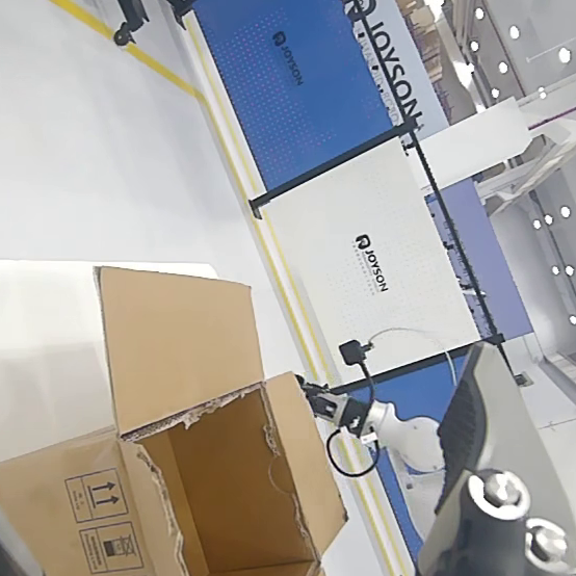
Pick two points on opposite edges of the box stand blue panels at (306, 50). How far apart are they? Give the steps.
Physical size: about 87.6 cm
Endpoints: (225, 86), (351, 31)
Size in pixels = sqrt((351 - 225)^2 + (86 - 31)^2) = 137 px
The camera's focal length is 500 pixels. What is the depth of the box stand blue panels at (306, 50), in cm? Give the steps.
Depth = focal length * physical size / size in pixels = 500 * 87.6 / 137 = 319.7 cm
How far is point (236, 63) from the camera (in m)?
3.34
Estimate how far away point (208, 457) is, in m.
0.65
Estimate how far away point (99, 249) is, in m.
1.75
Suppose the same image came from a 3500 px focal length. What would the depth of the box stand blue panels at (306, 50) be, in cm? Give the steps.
Depth = focal length * physical size / size in pixels = 3500 * 87.6 / 137 = 2238.0 cm
